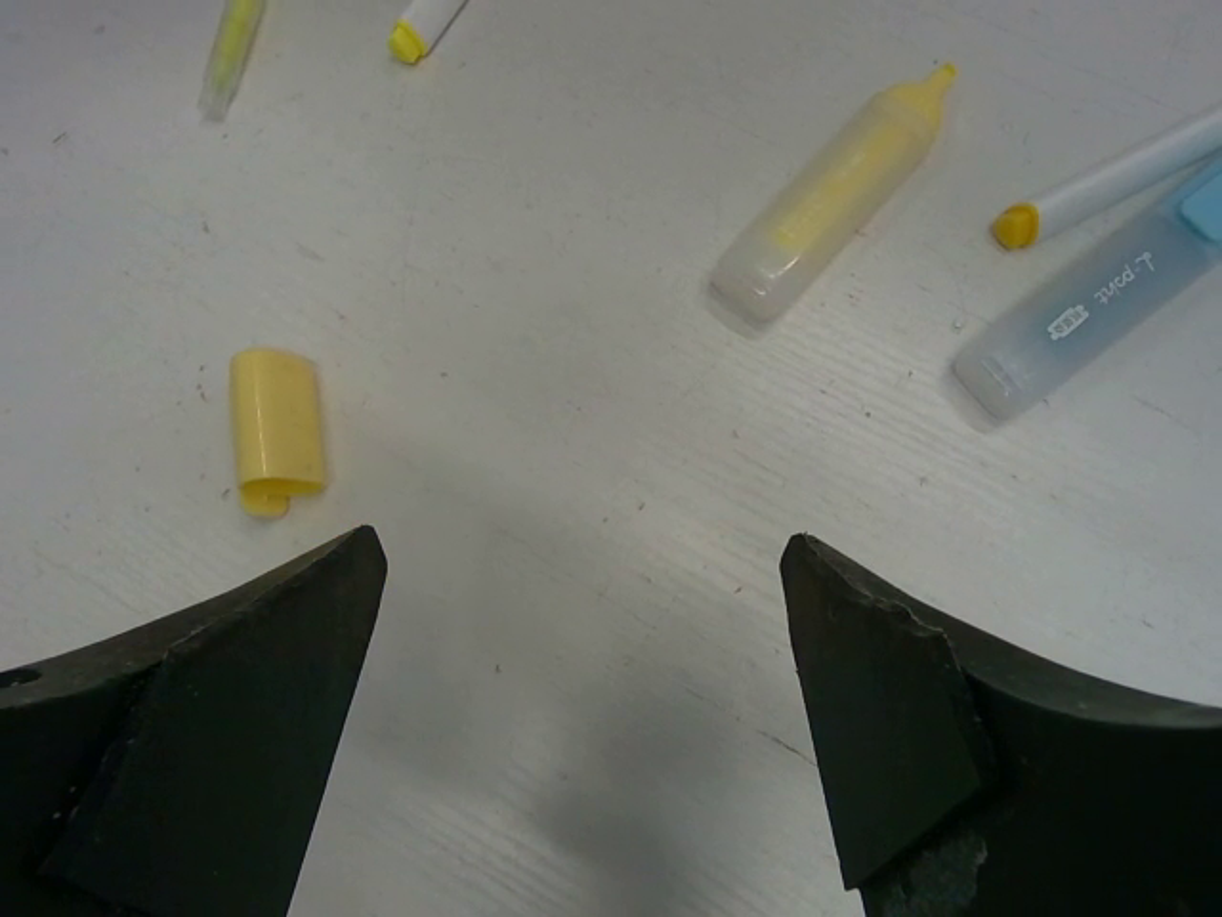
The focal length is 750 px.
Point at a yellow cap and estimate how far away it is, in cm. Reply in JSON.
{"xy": [273, 383], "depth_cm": 20.6}
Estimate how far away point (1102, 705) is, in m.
0.067
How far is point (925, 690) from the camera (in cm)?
8.5
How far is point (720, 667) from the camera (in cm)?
19.7
